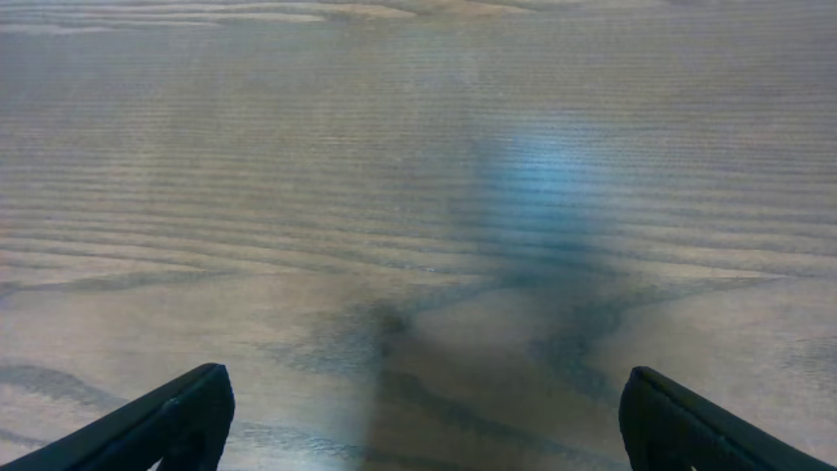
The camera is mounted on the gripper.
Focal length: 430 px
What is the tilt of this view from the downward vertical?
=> 26 degrees
